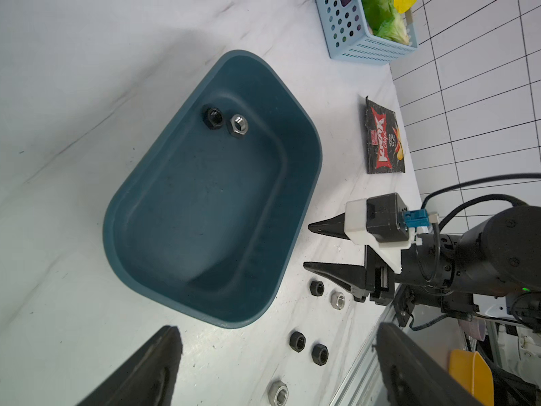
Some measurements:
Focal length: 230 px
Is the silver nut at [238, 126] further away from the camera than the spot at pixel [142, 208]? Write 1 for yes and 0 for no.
1
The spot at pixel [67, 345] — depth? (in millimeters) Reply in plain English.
The spot at pixel [67, 345] has a depth from the camera of 178 millimeters.
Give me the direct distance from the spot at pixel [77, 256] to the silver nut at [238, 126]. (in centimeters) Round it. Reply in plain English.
Going straight from the spot at pixel [77, 256] to the silver nut at [238, 126] covers 21 centimeters.
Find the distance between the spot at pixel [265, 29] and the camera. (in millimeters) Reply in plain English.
The spot at pixel [265, 29] lies at roughly 347 millimeters from the camera.
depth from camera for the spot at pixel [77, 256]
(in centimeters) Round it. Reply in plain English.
The spot at pixel [77, 256] has a depth from the camera of 19 centimeters.
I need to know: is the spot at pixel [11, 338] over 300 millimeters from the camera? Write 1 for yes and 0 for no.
0
